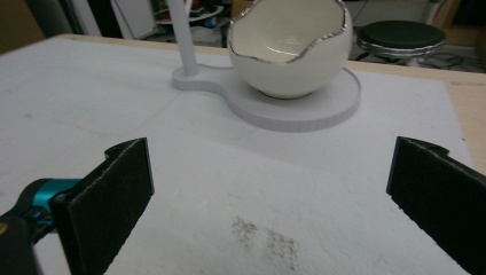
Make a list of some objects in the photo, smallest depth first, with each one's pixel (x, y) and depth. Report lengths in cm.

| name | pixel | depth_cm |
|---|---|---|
| white plastic stand | [337, 101] | 28.3 |
| white ceramic bowl | [281, 48] | 32.4 |
| black round stool | [390, 39] | 93.2 |

